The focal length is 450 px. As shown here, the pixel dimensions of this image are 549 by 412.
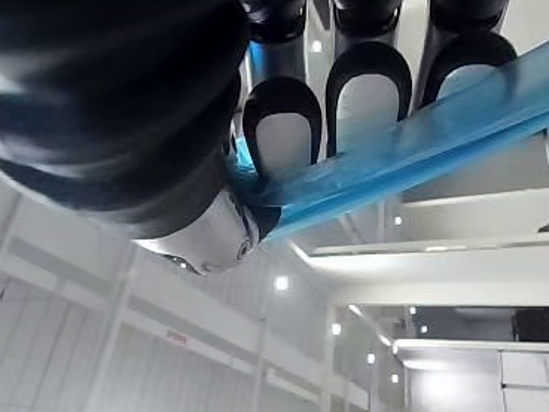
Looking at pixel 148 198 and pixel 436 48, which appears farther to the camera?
pixel 436 48

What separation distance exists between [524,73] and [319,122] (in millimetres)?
50

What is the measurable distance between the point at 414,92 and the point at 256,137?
5.2cm

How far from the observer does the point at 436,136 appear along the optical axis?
113mm

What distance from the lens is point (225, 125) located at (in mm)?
79

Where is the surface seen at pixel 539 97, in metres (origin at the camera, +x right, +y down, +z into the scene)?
(0.060, -0.025, 0.100)

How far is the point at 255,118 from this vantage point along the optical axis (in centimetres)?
11.3

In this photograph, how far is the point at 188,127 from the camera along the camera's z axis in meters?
0.070

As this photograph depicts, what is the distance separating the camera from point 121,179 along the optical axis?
67 millimetres

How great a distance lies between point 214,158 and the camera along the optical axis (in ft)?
0.277

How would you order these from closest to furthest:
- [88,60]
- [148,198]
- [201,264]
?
1. [88,60]
2. [148,198]
3. [201,264]

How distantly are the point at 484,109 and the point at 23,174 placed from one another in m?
0.098

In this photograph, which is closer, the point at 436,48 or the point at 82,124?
the point at 82,124

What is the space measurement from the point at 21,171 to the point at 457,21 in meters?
0.096

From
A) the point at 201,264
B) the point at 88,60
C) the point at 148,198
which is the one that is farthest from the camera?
the point at 201,264

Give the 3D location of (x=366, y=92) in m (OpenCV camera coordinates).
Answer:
(0.024, -0.030, 0.118)

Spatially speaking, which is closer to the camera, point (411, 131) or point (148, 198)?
point (148, 198)

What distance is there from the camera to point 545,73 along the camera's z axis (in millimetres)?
98

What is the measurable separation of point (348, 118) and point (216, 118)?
56mm

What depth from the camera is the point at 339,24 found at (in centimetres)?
11.4

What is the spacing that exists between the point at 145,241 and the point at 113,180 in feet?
0.099

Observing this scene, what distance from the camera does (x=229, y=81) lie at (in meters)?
0.071

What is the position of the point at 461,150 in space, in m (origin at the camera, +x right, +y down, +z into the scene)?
(0.048, -0.014, 0.114)
